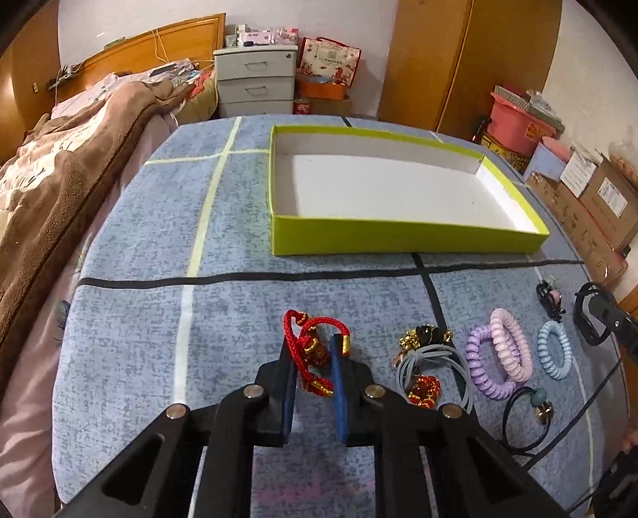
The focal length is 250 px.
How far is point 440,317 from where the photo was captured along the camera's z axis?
150 mm

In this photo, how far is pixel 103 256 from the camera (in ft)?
0.477

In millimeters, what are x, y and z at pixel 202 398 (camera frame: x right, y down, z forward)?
(-58, 68, 103)

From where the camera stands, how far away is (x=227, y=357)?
11.9 cm

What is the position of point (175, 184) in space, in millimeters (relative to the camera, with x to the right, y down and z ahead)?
(-137, -75, 210)

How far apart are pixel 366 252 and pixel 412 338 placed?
0.066 m

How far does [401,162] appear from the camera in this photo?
275mm

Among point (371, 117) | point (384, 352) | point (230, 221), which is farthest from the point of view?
point (371, 117)

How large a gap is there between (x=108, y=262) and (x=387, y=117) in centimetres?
171.7

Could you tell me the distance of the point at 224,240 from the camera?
6.67 inches

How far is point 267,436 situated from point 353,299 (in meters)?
0.101

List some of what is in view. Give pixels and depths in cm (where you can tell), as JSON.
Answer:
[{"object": "empty green-walled box", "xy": [399, 236], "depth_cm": 16.2}, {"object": "brown blanket", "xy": [48, 191]}, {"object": "bead", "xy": [539, 395]}, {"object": "blue coil band", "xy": [554, 350]}, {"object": "red cord bracelet", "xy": [308, 343]}, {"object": "small dark clip", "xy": [548, 296]}]

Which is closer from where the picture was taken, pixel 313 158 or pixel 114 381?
pixel 114 381

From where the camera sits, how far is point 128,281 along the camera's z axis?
136 mm

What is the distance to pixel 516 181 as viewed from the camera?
326 mm

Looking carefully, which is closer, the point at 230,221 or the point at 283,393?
the point at 283,393

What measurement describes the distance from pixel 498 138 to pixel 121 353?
1282 millimetres

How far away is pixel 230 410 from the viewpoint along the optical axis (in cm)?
6.4
